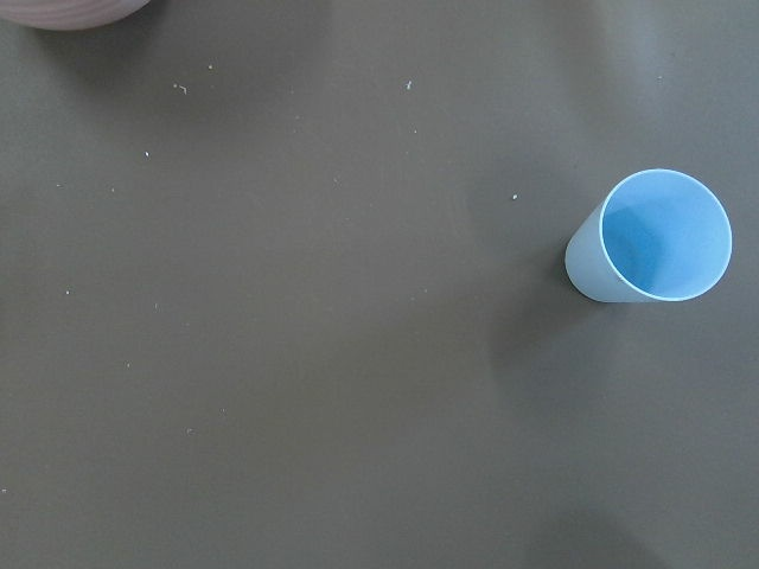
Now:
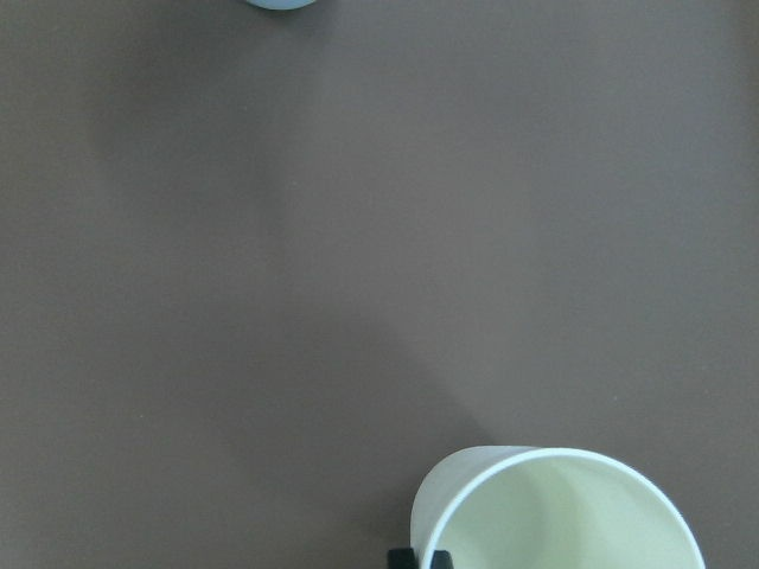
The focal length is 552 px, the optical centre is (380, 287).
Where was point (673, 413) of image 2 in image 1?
out of view
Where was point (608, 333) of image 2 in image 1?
out of view
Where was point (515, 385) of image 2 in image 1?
out of view
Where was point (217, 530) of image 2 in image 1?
out of view
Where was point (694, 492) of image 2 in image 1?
out of view
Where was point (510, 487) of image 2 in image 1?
out of view
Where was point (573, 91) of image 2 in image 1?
out of view
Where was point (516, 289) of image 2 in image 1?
out of view
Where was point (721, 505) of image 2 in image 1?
out of view
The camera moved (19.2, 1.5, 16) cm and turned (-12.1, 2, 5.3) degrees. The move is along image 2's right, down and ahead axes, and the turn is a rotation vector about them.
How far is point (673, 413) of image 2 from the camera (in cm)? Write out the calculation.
Same point in image 1: out of view, so can't triangulate
Estimated depth ≈ 24.0 cm
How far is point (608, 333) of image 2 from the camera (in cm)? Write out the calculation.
Same point in image 1: out of view, so can't triangulate
Estimated depth ≈ 23.8 cm
